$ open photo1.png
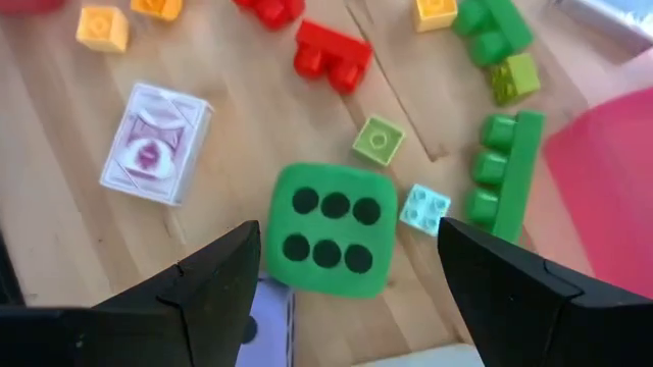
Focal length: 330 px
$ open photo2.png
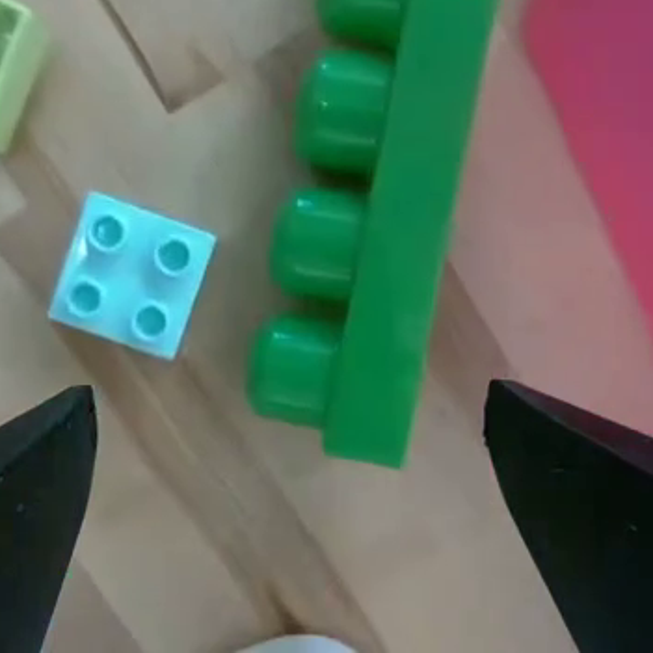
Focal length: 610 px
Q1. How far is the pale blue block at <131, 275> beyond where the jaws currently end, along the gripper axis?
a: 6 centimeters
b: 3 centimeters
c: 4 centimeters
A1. c

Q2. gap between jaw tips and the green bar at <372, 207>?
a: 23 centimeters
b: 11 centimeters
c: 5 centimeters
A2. c

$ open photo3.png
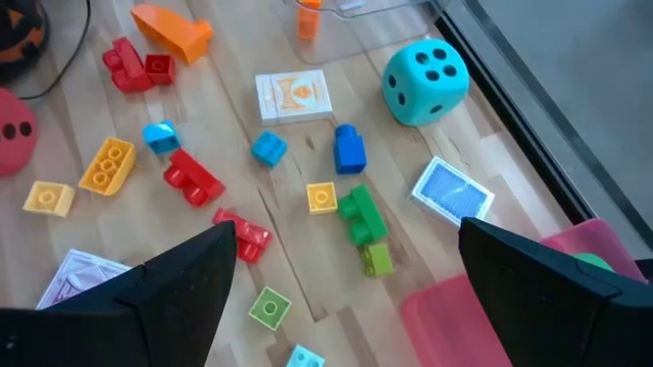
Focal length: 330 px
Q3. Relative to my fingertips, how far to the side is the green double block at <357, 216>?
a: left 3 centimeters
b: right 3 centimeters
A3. b

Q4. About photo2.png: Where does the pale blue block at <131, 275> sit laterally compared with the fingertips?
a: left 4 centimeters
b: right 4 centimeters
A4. a

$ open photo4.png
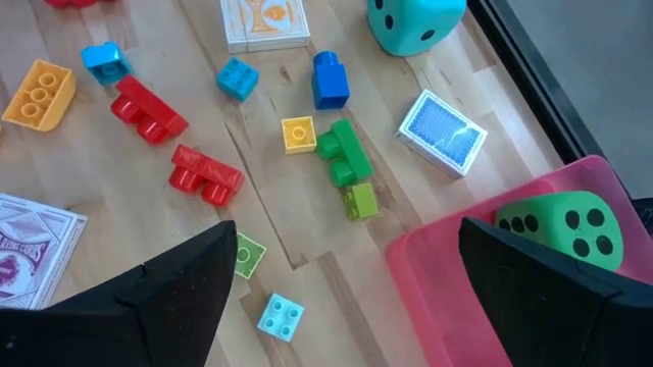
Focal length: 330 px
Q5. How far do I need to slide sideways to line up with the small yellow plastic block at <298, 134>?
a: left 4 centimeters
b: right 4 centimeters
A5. a

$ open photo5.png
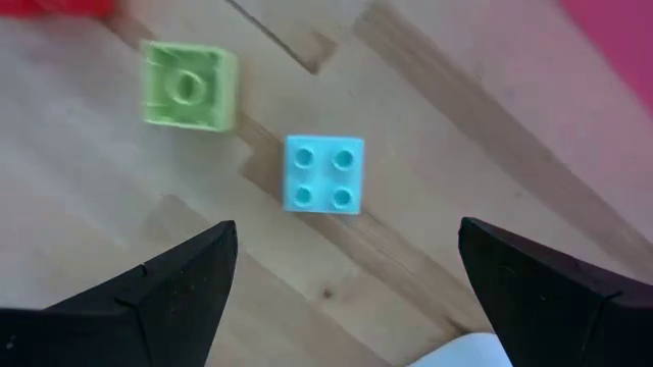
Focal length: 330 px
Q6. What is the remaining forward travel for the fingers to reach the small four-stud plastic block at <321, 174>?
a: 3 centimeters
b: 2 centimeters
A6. a

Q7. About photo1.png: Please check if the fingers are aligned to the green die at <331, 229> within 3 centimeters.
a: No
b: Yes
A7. a

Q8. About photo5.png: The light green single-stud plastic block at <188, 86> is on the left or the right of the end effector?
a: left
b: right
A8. a

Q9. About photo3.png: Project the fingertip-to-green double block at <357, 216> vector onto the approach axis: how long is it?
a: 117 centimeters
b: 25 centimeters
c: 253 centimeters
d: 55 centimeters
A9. b

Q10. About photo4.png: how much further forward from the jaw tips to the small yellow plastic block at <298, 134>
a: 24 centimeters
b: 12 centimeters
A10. a

